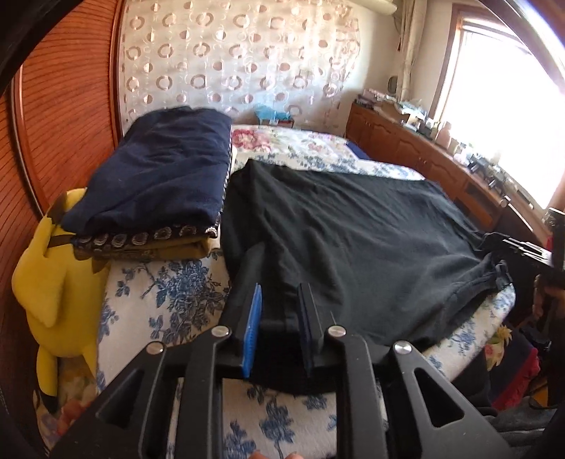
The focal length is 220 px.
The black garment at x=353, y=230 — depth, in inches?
10.8 in, roughly.

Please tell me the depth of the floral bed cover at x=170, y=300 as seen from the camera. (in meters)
Somewhere near 0.173 m.

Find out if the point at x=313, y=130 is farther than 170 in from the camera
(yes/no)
No.

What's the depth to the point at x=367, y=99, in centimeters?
178.5 cm.

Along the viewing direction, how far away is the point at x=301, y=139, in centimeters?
About 129.3 cm from the camera.

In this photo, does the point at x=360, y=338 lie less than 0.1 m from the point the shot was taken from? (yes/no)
Yes.

